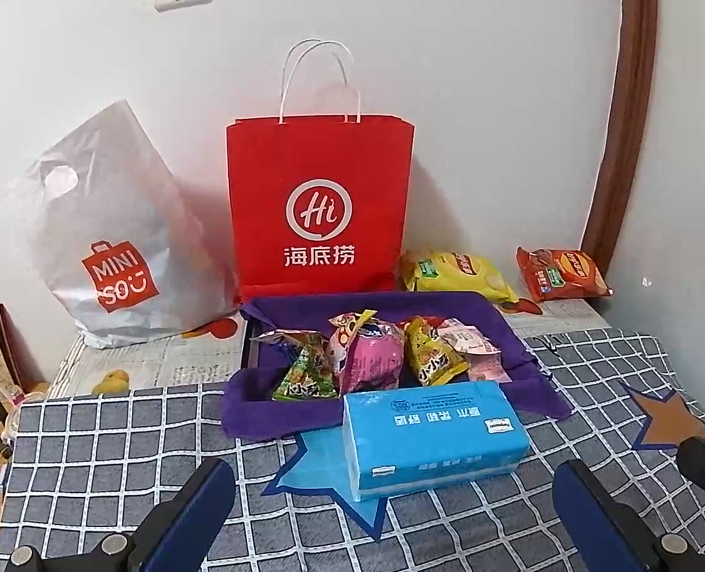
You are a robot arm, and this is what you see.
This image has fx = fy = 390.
Find the distance between the spot at pixel (470, 238) and the camera. Measure in cm. Round it. Just the number. -> 70
If I'm looking through this camera, how far away is the spot at pixel (99, 150), in cm? Round it. Just the number. -> 33
Quick one: depth of the purple cloth located at (250, 418), in cm? Round it. Just the number. -> 35
What's the length of the vector from the spot at pixel (107, 201) to the blue tissue pack located at (432, 444), in cm? Round it. Just the number. -> 43
